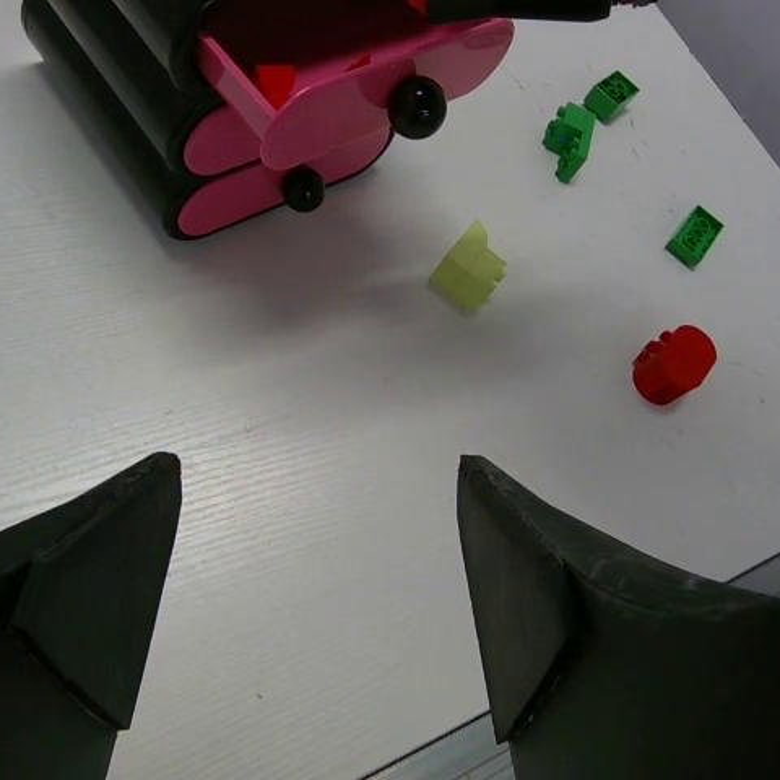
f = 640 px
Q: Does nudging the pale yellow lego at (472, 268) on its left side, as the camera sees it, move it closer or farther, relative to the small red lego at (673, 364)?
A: Closer
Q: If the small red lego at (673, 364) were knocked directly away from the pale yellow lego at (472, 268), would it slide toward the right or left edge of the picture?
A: Right
